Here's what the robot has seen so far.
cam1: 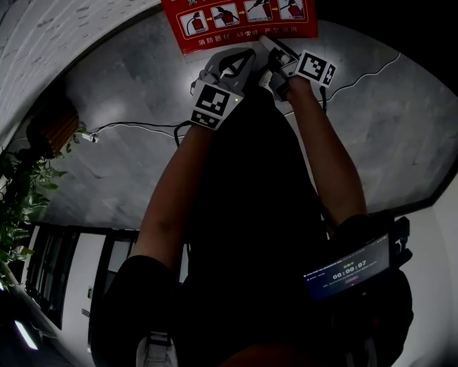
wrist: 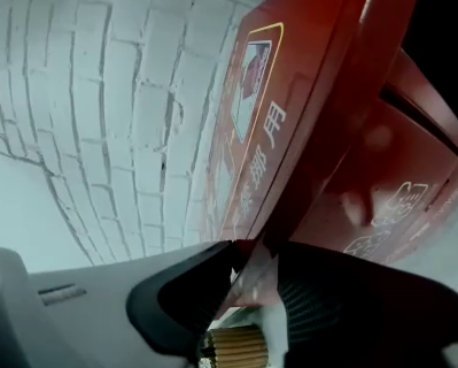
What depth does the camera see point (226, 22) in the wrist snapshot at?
7.0 inches.

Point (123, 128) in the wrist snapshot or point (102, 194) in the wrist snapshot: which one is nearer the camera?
Point (123, 128) in the wrist snapshot.

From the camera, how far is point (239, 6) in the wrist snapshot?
6.4 inches.

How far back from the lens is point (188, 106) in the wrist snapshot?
10.5 inches.

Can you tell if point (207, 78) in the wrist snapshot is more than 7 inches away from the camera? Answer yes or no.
Yes.

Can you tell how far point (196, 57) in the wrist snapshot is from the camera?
8.4 inches.

